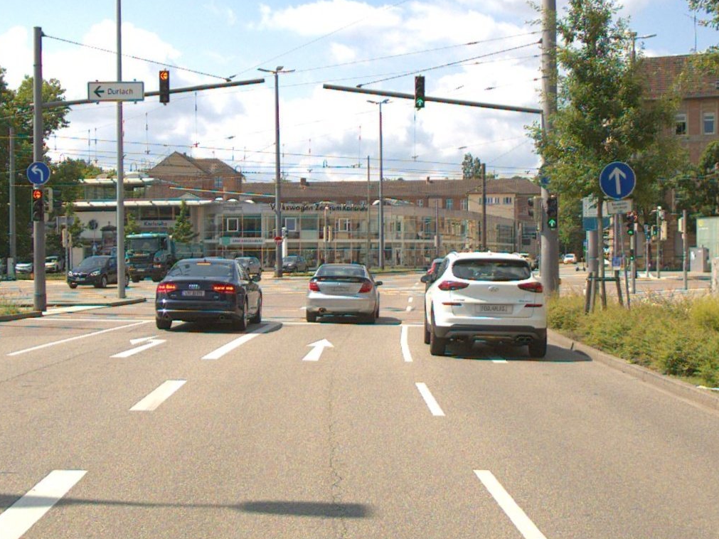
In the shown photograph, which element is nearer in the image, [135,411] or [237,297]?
[135,411]

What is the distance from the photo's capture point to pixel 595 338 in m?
20.4

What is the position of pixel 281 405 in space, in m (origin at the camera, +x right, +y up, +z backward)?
(-0.83, -1.37, -12.11)

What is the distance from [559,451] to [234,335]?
45.2ft

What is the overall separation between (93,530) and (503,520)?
246cm

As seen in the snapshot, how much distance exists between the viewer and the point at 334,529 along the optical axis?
6710 mm

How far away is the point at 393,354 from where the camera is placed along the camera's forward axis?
18.9m

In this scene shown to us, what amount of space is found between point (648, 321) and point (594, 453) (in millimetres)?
7694

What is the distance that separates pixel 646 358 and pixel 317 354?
5.16m

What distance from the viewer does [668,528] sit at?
22.5ft

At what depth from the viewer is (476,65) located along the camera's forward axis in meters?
32.4

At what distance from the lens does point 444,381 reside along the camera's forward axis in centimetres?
1474

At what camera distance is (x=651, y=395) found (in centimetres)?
1367

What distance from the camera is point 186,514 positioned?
696 centimetres

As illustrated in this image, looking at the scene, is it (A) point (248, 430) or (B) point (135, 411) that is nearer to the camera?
(A) point (248, 430)

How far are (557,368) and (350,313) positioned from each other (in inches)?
428

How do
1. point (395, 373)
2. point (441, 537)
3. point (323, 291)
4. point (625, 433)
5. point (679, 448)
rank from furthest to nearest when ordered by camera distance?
point (323, 291) → point (395, 373) → point (625, 433) → point (679, 448) → point (441, 537)

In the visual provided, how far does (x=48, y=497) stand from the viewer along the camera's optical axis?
733 cm

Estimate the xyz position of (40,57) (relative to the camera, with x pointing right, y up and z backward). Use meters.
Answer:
(-8.54, 5.44, -30.37)

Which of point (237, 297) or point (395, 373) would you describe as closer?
point (395, 373)

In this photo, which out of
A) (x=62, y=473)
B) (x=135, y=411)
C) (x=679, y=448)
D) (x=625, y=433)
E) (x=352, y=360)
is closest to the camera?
(x=62, y=473)

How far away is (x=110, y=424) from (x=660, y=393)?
22.0ft

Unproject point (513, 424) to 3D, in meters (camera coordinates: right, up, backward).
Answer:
(1.47, -1.41, -11.10)
